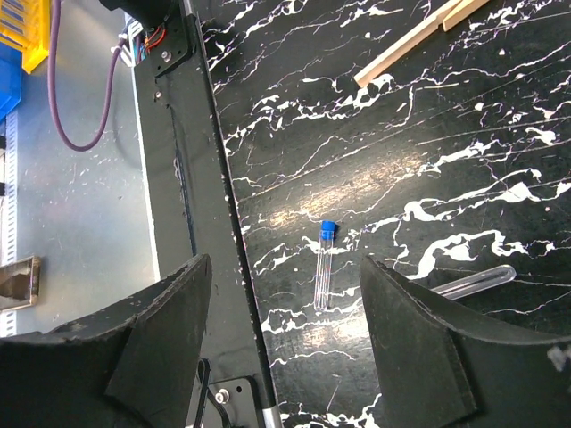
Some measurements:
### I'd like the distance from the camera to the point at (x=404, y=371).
9.3 cm

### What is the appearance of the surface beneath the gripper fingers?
Black marble pattern with white veins

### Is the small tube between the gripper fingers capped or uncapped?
The small tube is capped.

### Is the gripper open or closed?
The gripper is open.

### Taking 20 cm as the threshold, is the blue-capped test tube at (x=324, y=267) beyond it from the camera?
Yes

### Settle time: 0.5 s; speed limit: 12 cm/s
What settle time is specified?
0.5 s

